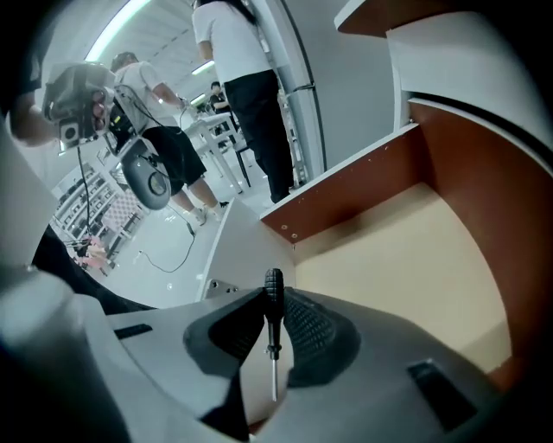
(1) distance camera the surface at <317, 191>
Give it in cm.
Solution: approximately 17.6 cm
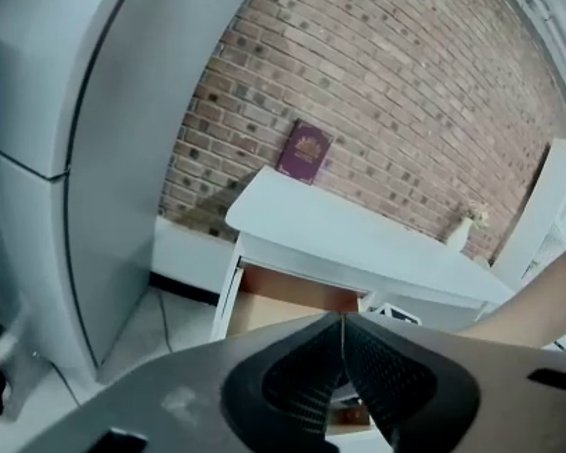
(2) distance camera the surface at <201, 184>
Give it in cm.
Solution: approximately 83.7 cm
